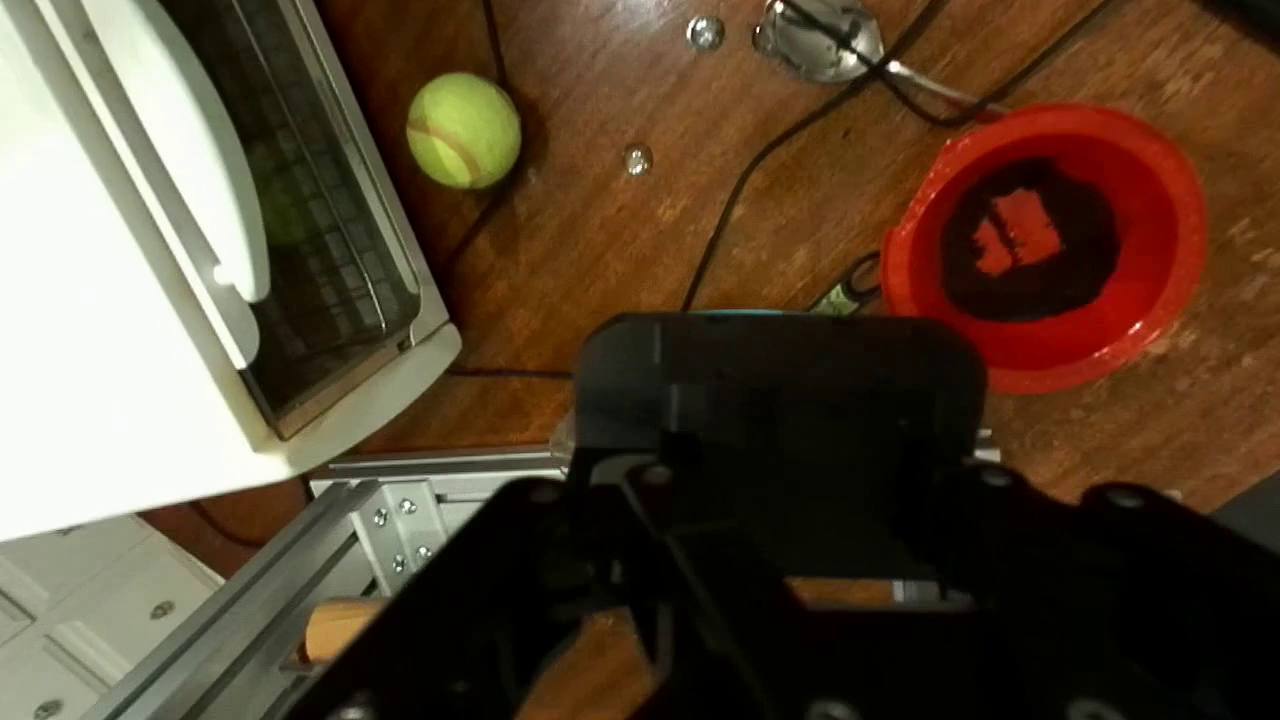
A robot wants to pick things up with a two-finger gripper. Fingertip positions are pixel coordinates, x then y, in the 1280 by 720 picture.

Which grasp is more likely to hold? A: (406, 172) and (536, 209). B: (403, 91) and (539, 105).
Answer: B

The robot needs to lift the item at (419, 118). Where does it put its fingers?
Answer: [[447, 52], [495, 200]]

